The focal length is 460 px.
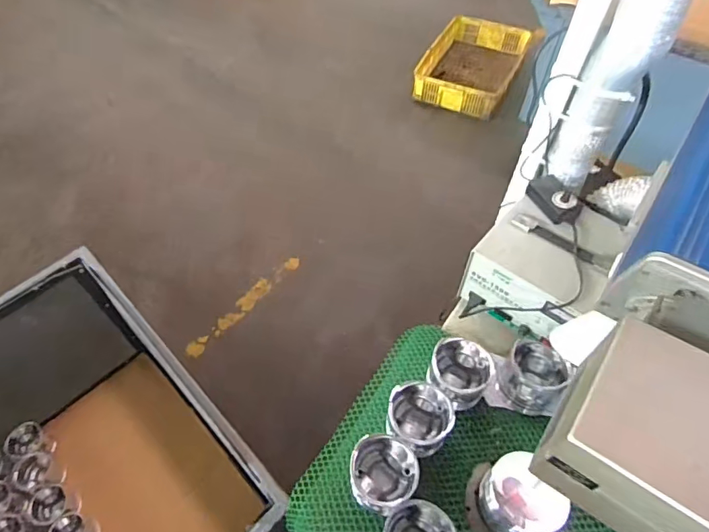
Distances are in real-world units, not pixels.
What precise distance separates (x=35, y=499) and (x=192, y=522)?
0.38m

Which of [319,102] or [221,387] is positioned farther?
[319,102]

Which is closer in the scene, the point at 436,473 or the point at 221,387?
the point at 436,473

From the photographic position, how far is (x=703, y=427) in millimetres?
308

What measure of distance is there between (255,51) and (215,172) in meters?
0.69

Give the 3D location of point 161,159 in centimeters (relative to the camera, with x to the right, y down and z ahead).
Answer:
(-89.6, -49.1, 207.5)

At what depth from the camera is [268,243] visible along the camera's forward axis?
193.5 cm

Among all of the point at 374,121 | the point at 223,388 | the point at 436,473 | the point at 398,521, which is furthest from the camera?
the point at 374,121

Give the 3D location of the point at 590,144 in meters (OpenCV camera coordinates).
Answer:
(0.388, -0.203, 0.793)

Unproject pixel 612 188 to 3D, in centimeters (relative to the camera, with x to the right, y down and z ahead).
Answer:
(43.4, -13.3, 81.4)

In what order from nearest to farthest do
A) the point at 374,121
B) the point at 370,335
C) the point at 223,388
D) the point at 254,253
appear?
the point at 223,388, the point at 370,335, the point at 254,253, the point at 374,121

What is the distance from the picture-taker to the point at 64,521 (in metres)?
1.06

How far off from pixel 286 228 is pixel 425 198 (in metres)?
0.62

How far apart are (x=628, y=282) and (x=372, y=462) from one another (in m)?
0.42

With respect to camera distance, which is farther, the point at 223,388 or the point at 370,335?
the point at 370,335

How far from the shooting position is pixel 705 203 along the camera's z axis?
432 mm

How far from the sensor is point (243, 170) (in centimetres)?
208.5

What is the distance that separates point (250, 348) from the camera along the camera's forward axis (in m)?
1.57

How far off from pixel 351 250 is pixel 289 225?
0.29 m

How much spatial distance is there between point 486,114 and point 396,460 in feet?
6.31

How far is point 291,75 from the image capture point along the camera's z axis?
7.483ft

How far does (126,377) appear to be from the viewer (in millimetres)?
1314

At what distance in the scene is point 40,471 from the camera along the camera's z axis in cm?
112.0
